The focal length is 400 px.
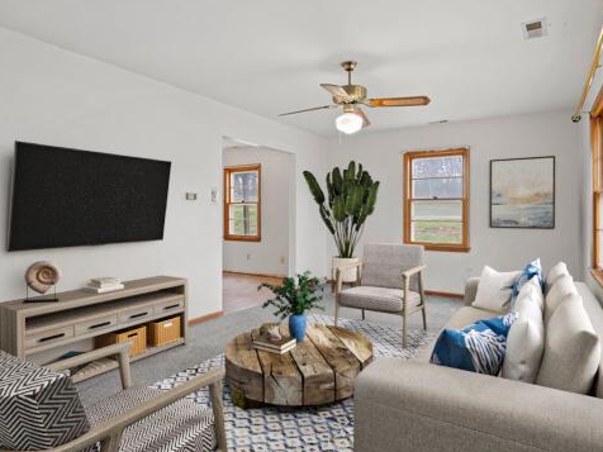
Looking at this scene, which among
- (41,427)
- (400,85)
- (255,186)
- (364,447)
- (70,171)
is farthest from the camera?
(255,186)

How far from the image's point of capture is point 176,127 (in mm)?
4197

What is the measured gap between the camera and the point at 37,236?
3.04m

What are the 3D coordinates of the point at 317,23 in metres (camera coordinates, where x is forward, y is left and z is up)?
(2.74, -0.11, 1.41)

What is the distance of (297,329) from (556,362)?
66.3 inches

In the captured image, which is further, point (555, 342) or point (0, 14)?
point (0, 14)

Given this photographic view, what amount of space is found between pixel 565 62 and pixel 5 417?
4.31 meters

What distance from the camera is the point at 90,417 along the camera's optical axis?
1655 mm

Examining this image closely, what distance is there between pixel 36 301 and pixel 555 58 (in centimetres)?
453

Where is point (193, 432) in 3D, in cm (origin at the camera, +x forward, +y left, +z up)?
(159, 42, -80)

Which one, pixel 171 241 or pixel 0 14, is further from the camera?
pixel 171 241

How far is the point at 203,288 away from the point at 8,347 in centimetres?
202

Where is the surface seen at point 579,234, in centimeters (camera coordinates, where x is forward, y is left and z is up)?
(492, -350, -11)

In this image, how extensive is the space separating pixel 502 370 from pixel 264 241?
6231mm

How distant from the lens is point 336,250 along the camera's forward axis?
6858mm

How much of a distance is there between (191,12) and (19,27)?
131cm

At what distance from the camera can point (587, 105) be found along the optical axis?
3999mm

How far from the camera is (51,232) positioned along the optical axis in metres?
3.12

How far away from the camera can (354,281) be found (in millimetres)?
5441

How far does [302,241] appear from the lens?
634cm

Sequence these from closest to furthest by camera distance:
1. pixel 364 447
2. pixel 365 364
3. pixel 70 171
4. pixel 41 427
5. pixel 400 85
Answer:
pixel 41 427 → pixel 364 447 → pixel 365 364 → pixel 70 171 → pixel 400 85

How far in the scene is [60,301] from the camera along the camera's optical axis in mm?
2950

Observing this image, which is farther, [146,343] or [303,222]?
[303,222]
